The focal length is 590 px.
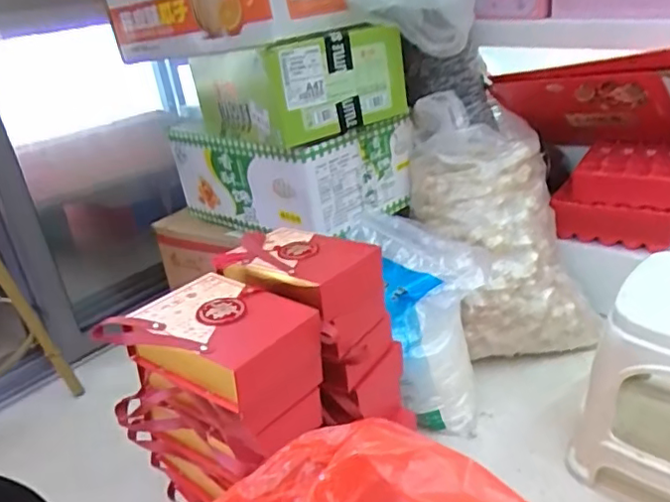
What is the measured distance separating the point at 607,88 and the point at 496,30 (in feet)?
0.727

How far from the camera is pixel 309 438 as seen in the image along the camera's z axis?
1.748ft

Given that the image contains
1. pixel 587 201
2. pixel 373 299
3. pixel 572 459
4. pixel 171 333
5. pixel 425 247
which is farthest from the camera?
pixel 587 201

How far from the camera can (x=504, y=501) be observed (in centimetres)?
44.8

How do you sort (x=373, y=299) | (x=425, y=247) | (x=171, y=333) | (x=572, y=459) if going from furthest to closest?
1. (x=425, y=247)
2. (x=572, y=459)
3. (x=373, y=299)
4. (x=171, y=333)

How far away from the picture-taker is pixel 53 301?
4.148ft

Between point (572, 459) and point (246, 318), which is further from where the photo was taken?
point (572, 459)

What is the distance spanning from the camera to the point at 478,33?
3.398 ft

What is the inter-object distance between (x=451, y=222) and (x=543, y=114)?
329 mm

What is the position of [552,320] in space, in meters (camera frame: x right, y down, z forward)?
(0.394, 0.127, 1.043)

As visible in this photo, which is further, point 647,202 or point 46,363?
point 46,363

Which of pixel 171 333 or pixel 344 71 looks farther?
pixel 344 71

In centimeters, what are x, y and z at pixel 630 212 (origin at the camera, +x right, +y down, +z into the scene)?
(56.3, -7.3, 108.7)

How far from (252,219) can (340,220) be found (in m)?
0.188

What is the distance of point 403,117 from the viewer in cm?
107.7

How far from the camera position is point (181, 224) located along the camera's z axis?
1.243 metres

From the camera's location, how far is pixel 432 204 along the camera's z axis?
1.093 meters

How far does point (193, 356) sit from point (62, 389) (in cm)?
71.9

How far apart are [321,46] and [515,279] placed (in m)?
0.527

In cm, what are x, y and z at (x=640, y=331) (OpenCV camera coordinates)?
(39.0, 10.3, 72.8)

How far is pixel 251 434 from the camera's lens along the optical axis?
2.096 ft

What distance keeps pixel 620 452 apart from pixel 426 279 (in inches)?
14.98

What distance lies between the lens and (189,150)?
1184 millimetres
